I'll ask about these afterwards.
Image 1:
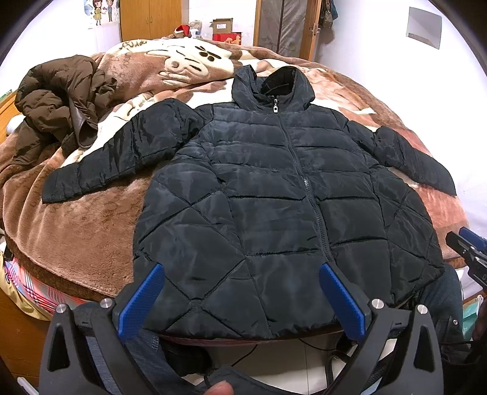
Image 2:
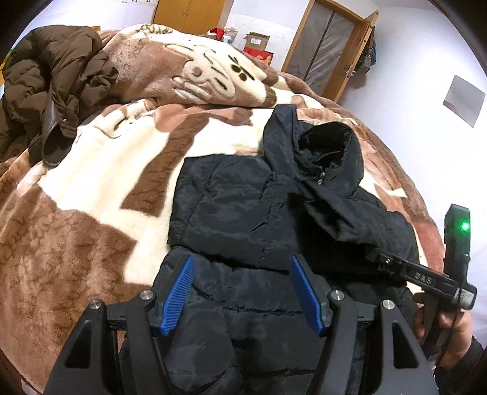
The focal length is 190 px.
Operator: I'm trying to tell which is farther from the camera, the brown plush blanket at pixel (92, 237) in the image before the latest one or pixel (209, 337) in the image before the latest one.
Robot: My answer is the brown plush blanket at pixel (92, 237) in the image before the latest one.
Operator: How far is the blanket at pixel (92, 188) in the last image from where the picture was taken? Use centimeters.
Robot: About 23.8 cm from the camera.
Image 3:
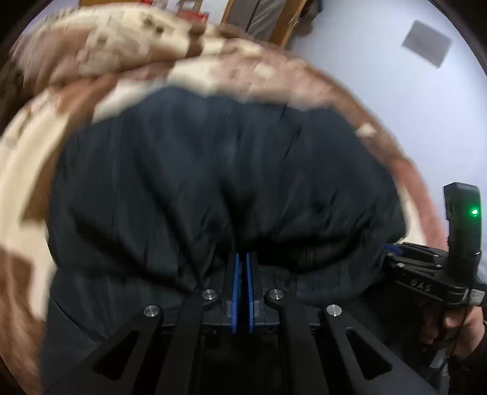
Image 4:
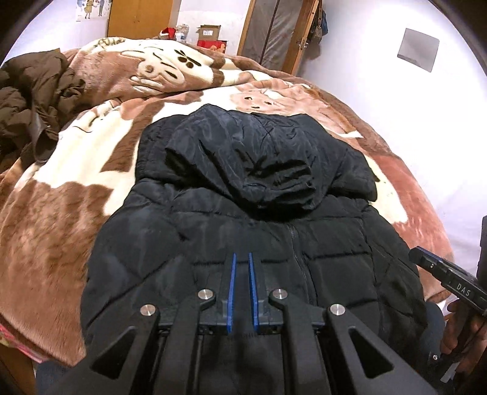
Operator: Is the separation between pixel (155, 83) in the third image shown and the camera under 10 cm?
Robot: no
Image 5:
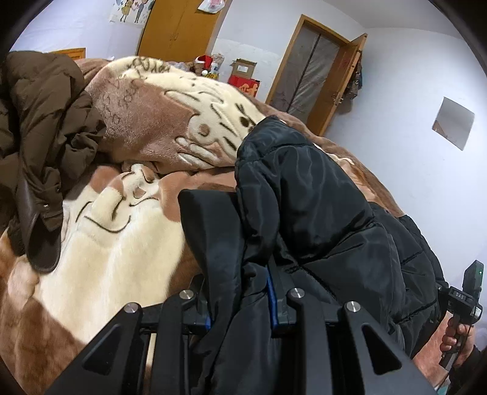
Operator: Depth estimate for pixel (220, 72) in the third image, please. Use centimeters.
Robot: Its depth is about 42.0 cm.
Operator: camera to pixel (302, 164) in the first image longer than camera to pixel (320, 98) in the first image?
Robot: no
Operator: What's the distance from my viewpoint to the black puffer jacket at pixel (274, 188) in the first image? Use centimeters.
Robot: It's roughly 28.3 cm from the lens.
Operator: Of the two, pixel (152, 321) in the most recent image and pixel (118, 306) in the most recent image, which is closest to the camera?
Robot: Pixel (152, 321) in the most recent image is nearer.
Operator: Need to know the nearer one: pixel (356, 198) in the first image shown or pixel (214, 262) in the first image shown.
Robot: Closer: pixel (214, 262) in the first image shown
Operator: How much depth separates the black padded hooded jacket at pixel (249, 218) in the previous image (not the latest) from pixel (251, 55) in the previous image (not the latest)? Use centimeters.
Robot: That's about 198.2 cm.
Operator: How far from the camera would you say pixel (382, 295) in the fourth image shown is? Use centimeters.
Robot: It's 19.4 cm away.
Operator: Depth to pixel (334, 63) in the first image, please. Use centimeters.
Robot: Depth: 165.9 cm.
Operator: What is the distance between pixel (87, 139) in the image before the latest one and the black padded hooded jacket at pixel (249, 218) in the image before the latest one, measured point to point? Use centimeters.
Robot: Estimated: 43.5 cm.
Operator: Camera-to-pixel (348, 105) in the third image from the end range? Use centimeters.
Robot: Looks like 53.1 cm.
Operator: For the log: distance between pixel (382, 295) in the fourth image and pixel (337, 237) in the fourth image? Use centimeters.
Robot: Somewhere around 12.2 cm.
